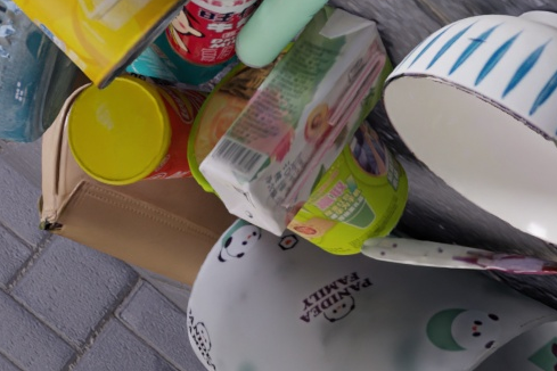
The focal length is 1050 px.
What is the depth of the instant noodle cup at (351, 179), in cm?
68.7
